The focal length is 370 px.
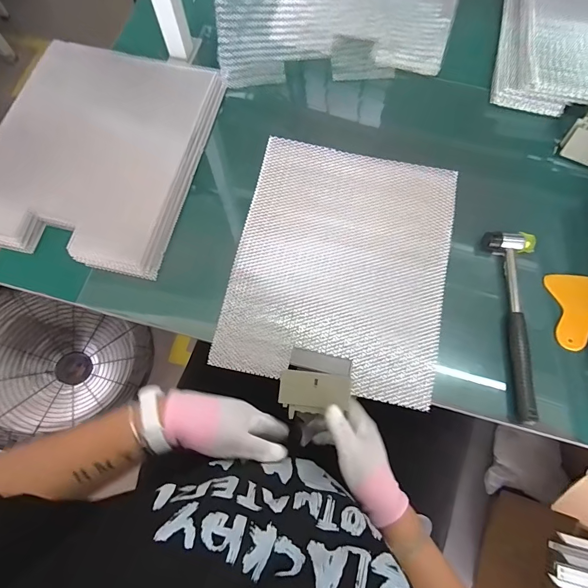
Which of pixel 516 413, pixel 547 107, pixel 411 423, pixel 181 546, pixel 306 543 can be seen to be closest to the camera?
pixel 181 546

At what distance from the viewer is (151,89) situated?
579 millimetres

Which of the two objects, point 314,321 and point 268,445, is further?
point 314,321

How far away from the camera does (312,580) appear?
0.869 ft

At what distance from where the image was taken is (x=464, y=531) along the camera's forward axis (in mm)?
1046

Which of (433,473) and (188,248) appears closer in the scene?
(433,473)

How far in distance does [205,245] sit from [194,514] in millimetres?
820

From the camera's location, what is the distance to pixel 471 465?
1.090 metres

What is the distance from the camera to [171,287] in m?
1.006

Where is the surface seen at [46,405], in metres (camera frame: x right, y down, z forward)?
(-0.574, 0.257, 0.859)

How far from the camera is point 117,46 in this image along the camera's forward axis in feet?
2.025

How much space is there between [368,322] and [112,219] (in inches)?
17.05

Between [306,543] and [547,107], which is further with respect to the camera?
[547,107]

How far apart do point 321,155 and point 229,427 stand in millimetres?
387

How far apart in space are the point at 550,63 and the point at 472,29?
0.530 metres

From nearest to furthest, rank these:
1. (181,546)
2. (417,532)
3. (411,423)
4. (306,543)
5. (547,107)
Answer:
(181,546), (306,543), (417,532), (547,107), (411,423)

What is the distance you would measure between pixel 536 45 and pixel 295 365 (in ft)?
1.946

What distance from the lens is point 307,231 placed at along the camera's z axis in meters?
0.514

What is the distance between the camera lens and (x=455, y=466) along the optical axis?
0.608 metres

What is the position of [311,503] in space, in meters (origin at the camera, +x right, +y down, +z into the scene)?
(0.016, 0.184, 0.325)

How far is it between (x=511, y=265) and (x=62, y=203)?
63.6cm

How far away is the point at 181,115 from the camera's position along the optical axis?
2.019 feet

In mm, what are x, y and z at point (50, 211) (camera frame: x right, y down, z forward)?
(-350, -119, 532)
